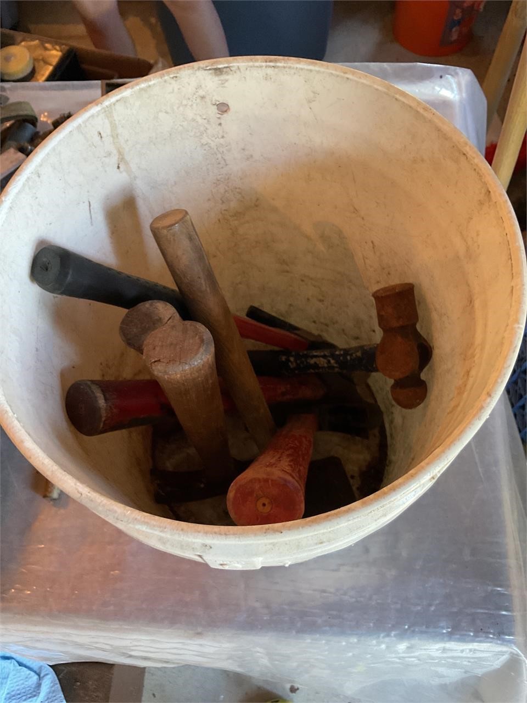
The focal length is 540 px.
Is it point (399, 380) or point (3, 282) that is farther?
point (399, 380)

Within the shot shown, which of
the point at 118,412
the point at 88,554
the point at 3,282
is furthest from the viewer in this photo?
the point at 88,554

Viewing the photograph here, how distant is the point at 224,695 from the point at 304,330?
1.90 feet

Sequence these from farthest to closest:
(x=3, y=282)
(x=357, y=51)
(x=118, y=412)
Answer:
(x=357, y=51), (x=118, y=412), (x=3, y=282)

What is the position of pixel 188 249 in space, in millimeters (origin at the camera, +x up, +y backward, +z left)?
(92, -487, 68)

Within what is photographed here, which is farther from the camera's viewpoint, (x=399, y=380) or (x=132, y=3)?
(x=132, y=3)

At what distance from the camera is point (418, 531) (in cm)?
60

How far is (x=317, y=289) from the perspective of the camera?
0.72 meters

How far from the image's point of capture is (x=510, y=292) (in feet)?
1.28

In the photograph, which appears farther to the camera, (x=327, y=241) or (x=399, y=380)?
(x=327, y=241)

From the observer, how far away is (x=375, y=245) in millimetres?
614

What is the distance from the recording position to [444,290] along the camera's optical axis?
52 centimetres

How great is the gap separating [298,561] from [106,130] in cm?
43

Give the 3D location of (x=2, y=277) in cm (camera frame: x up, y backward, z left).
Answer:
(6, -44, 21)

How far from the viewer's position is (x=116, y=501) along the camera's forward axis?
13.5 inches

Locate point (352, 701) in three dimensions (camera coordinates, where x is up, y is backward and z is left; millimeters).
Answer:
(-515, -801, -131)

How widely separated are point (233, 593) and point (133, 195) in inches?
17.3

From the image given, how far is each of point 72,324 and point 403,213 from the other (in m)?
0.36

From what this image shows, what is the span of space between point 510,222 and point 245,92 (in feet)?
0.92

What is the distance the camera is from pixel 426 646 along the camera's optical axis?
1.85ft

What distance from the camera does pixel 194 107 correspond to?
1.74 ft

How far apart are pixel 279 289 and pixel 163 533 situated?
469mm

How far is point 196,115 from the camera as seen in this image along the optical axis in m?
0.54
